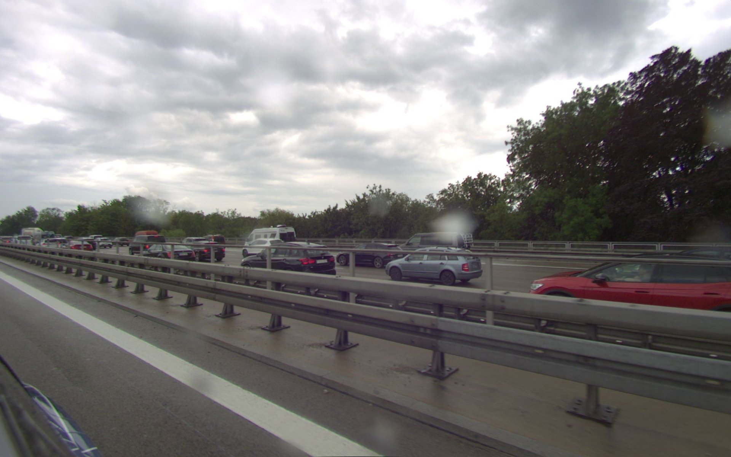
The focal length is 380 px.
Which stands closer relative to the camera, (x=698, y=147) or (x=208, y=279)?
(x=208, y=279)

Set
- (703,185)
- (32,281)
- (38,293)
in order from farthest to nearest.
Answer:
1. (703,185)
2. (32,281)
3. (38,293)

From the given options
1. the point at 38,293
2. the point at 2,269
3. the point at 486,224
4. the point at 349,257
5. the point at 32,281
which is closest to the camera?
the point at 349,257

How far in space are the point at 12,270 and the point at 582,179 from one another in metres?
44.5

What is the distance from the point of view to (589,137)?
36649 millimetres

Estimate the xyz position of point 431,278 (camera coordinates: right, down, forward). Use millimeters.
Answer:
(2836, 1958, 15007)

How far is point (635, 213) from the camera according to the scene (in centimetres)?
3587

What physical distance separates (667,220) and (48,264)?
37.6 meters

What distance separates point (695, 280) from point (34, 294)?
45.6 feet

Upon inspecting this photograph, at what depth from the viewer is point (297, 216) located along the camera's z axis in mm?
63528

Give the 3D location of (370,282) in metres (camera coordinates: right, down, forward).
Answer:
(0.45, 2.22, 15.79)

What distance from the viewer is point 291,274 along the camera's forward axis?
46.7ft

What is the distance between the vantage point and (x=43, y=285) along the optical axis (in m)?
10.5

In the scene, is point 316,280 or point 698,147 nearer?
point 316,280

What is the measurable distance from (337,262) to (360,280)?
6.72 ft

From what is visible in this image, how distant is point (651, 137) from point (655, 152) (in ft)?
3.70

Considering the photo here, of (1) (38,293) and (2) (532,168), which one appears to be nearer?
(1) (38,293)

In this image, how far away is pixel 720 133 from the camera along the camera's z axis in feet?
97.3

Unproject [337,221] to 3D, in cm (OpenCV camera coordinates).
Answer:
(-346, -85, 6003)

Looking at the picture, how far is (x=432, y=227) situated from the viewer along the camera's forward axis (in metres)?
70.3

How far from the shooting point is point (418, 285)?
14.6 meters

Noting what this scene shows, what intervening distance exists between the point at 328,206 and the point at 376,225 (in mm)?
13310

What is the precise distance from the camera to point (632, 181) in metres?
31.3
